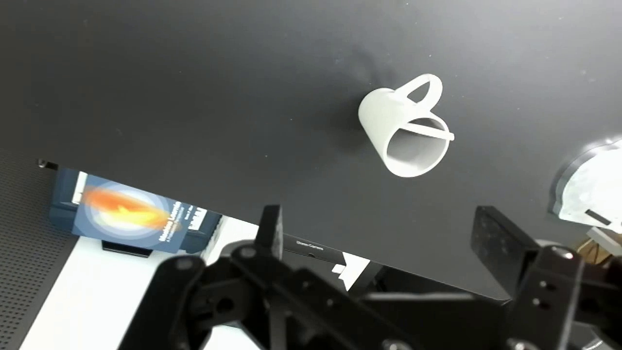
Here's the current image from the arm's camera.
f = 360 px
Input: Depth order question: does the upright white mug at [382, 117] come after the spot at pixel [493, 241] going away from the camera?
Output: Yes
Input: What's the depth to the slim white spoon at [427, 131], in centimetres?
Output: 44.8cm or so.
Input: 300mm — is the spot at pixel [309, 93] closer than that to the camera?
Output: No
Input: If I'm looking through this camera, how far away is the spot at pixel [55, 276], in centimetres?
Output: Estimated at 77.3cm.
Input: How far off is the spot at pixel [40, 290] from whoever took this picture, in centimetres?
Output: Approximately 73.8cm.
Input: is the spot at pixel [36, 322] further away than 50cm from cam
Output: Yes
